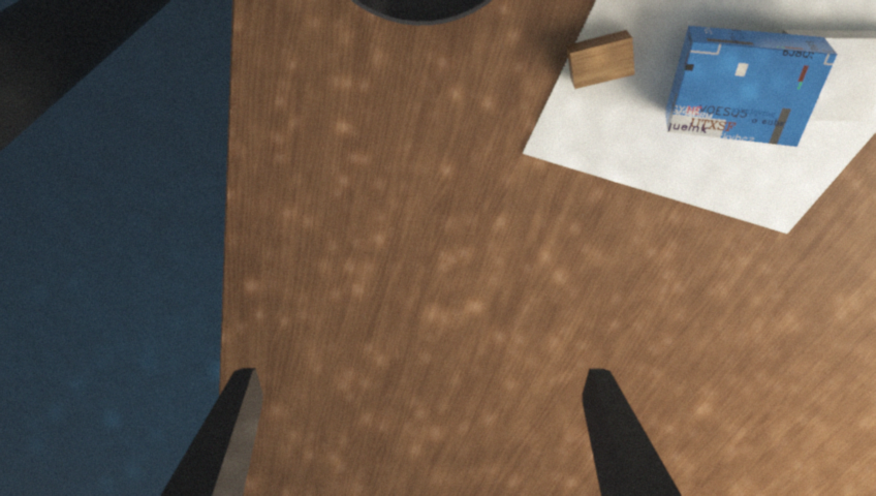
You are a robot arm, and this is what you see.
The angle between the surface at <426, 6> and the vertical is 28 degrees.
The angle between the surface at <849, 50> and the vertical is 90 degrees.
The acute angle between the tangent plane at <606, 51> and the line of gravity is 90 degrees.
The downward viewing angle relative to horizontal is 52 degrees.
